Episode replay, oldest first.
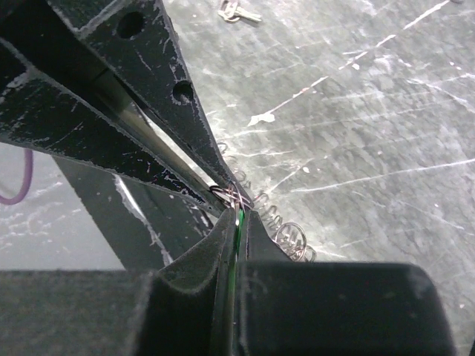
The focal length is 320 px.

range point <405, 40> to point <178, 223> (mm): 363
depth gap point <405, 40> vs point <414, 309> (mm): 356
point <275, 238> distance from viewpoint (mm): 400
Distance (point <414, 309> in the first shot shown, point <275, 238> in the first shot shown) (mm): 376
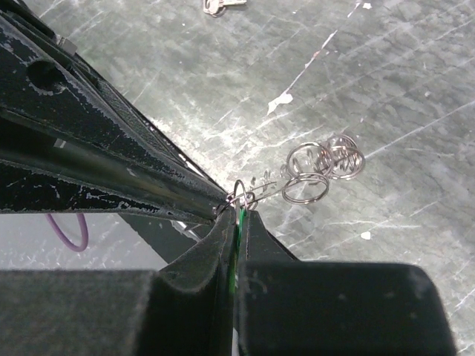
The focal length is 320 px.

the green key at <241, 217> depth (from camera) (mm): 132
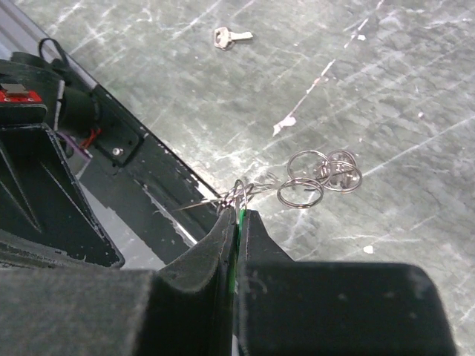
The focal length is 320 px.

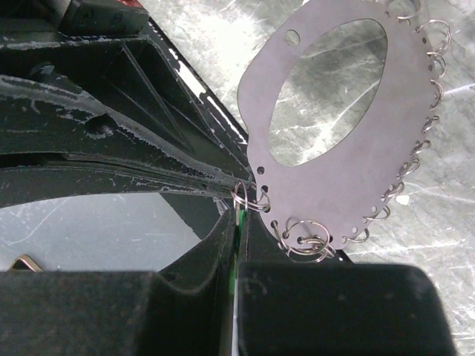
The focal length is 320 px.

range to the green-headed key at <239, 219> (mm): 128
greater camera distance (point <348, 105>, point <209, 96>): point <209, 96>
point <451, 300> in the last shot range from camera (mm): 278
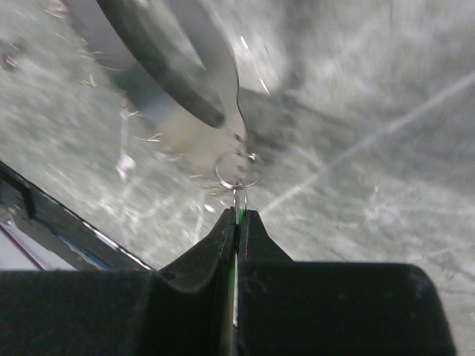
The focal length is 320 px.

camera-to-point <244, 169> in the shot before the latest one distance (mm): 155
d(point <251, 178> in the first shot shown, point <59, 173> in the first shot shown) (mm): 235
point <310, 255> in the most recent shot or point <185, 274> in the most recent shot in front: point <185, 274> in the most recent shot
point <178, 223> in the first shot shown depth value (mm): 402
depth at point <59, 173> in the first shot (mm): 405
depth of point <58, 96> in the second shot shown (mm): 90
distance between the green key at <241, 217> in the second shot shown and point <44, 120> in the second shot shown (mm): 76
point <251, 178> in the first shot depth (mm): 399
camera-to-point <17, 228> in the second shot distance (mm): 484
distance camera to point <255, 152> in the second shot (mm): 373
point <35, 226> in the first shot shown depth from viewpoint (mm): 409
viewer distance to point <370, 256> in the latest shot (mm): 194
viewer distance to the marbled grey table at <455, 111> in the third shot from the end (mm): 329
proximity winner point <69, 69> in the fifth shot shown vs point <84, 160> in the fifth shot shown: point <69, 69> in the fifth shot shown
